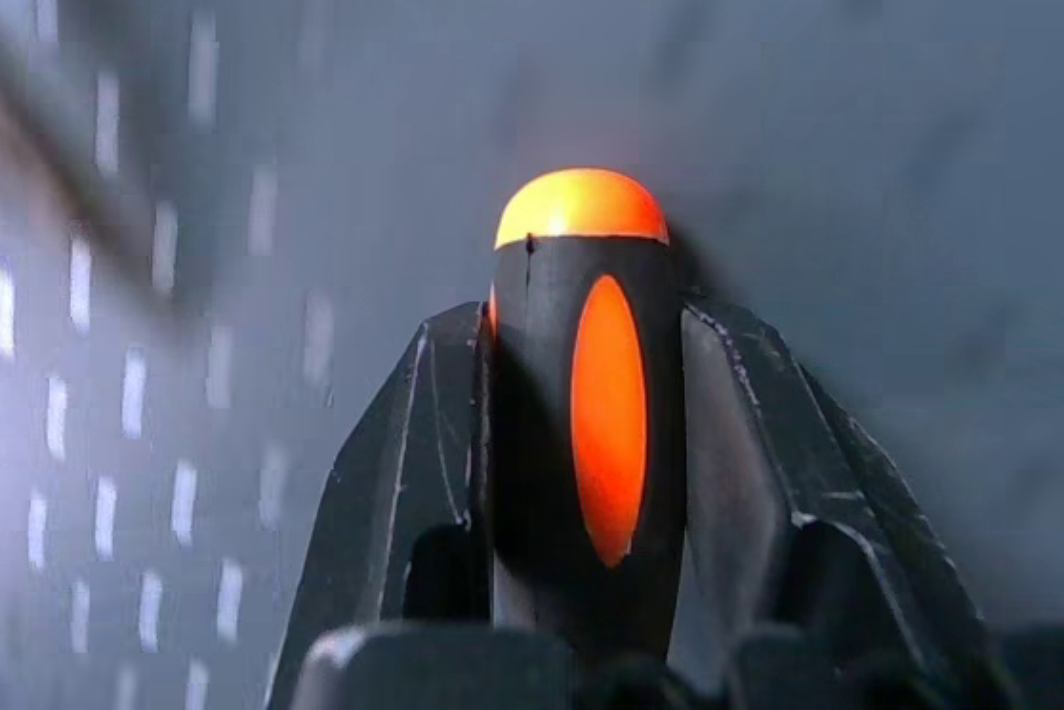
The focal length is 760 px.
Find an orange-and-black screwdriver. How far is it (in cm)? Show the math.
Pixel: (582, 373)
Edges: (582, 170), (591, 659)
Size in pixels = sqrt((591 - 582)^2 + (659 - 170)^2) = 489 px
Actual size: about 6.1 cm
Depth = focal length * actual size / size in pixels = 760 * 6.1 / 489 = 9.5 cm
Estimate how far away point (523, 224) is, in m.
0.10
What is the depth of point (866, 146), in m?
0.10
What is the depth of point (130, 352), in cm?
14.4
